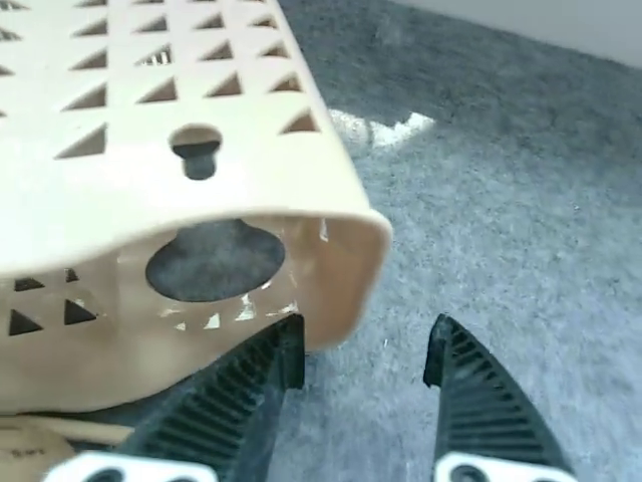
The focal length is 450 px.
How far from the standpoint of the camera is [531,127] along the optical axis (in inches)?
9.24

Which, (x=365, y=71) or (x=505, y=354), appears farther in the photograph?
(x=365, y=71)

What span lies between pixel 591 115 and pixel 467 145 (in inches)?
3.07

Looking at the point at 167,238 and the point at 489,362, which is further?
the point at 167,238

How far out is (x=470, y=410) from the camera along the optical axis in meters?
0.091

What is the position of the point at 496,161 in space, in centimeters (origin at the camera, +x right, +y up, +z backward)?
(7.9, 3.9, -21.9)

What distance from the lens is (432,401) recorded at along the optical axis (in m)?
0.156

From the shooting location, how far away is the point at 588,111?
0.805 ft

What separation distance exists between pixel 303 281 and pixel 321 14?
176 millimetres

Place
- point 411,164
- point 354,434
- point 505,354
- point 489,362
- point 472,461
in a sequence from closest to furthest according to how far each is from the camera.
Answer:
point 472,461, point 489,362, point 354,434, point 505,354, point 411,164

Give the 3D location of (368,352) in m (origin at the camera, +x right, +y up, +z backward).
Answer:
(0.013, -0.040, -0.162)

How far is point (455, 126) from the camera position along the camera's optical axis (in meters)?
0.229

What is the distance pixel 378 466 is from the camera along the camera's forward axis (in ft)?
0.471

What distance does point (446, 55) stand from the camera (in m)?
0.258

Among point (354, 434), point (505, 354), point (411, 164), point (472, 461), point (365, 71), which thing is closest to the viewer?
point (472, 461)

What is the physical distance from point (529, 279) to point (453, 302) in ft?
0.116

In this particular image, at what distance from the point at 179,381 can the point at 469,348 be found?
94 mm

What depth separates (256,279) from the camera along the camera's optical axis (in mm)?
173

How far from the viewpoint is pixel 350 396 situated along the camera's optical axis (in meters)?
0.154

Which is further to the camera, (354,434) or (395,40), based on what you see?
(395,40)

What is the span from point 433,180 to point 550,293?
6.9 cm

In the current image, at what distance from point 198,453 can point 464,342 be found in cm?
6.8

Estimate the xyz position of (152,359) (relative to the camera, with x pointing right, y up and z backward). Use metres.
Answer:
(-0.060, -0.039, -0.151)
